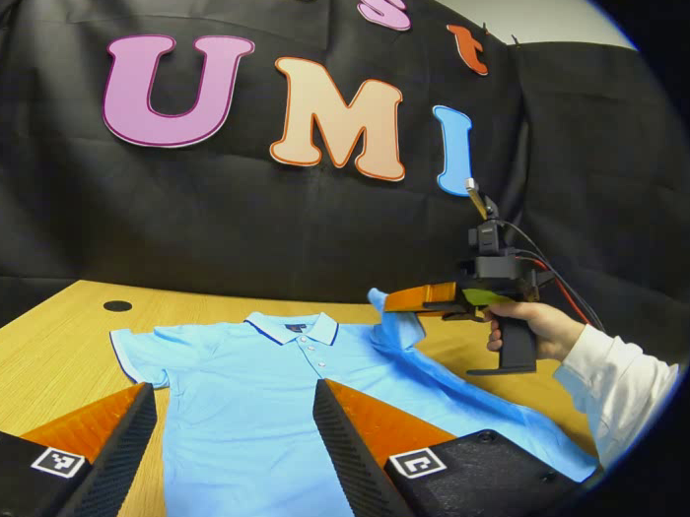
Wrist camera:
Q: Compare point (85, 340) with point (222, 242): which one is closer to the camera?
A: Point (85, 340).
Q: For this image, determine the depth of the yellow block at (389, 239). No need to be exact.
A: I don't see a yellow block.
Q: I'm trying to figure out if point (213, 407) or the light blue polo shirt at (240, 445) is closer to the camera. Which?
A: The light blue polo shirt at (240, 445).
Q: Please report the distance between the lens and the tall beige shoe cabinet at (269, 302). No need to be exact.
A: I can't spot any tall beige shoe cabinet.
